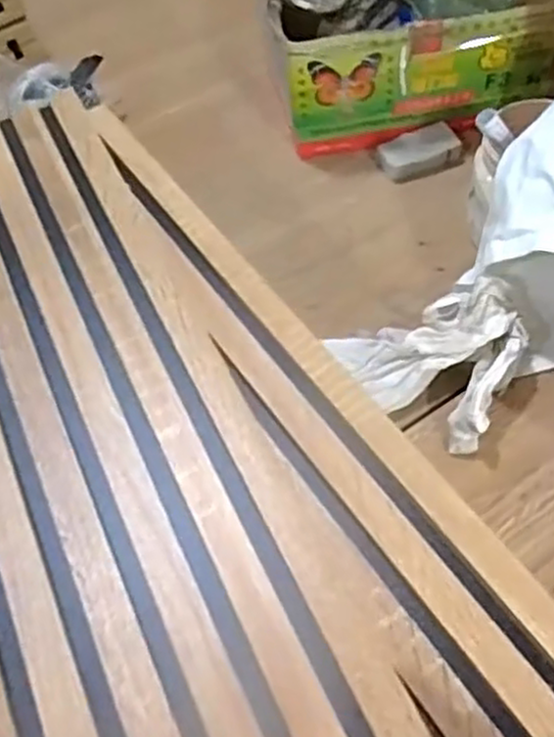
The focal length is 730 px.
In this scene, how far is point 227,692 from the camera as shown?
31.3cm

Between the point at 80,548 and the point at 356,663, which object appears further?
the point at 80,548

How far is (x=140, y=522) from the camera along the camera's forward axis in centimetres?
36.3

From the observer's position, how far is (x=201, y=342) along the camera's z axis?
0.425 metres

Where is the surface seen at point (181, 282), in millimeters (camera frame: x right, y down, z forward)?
(-58, -52, 452)

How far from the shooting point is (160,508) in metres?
0.366

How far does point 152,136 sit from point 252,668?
524 millimetres

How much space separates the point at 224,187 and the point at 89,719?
45.0 cm

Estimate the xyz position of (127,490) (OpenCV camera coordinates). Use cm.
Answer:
(-7.5, 6.2, 37.4)

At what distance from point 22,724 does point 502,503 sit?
298 millimetres

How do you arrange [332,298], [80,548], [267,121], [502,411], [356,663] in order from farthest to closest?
1. [267,121]
2. [332,298]
3. [502,411]
4. [80,548]
5. [356,663]

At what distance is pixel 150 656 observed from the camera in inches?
12.83

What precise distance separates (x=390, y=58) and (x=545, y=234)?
0.754 feet

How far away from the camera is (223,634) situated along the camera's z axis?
326mm

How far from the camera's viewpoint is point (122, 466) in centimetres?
38.2

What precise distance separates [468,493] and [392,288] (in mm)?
185

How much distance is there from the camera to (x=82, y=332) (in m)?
0.433

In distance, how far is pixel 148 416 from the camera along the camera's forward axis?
0.396m

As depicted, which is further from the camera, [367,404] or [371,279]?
[371,279]

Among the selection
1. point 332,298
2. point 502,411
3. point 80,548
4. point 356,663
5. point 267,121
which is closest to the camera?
point 356,663

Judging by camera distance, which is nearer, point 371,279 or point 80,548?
point 80,548

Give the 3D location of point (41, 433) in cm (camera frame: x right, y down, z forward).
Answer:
(-12.5, 3.5, 39.8)

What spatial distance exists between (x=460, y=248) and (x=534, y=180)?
12.5 cm
